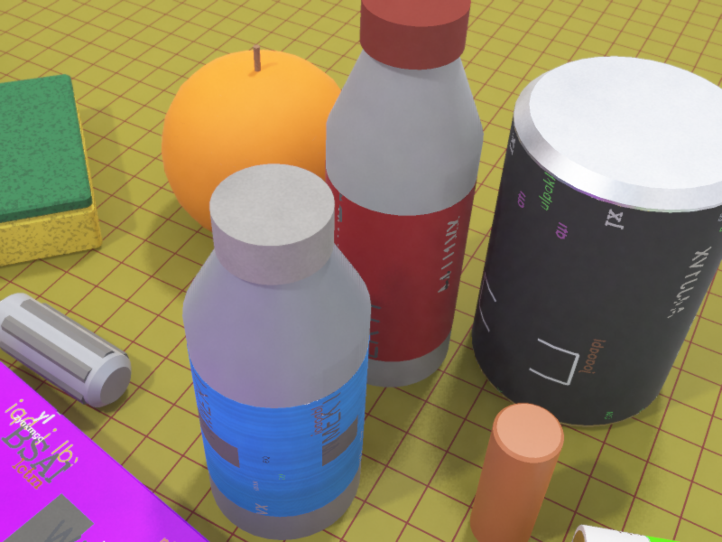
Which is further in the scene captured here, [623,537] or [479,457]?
[479,457]

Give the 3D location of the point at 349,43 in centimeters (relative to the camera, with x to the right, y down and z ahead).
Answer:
(-0.6, -12.7, 48.9)

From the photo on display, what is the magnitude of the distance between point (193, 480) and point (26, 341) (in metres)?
0.078

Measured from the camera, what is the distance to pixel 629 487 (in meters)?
0.296

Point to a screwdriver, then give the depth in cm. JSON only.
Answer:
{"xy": [63, 350], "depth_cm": 30.2}

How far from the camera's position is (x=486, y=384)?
324mm

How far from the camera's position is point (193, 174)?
12.95 inches

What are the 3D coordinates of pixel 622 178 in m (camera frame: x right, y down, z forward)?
(0.071, -0.025, 0.237)

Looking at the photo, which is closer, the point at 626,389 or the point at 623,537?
the point at 623,537

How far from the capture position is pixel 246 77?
329mm

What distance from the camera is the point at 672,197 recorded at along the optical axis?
0.771ft

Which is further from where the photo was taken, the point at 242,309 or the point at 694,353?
the point at 694,353

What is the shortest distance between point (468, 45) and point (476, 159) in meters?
0.249

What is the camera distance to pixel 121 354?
0.305 m

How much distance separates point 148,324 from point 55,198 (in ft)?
0.206

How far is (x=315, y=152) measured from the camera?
1.073 ft

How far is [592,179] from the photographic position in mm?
239

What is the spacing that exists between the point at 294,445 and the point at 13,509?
0.087 m
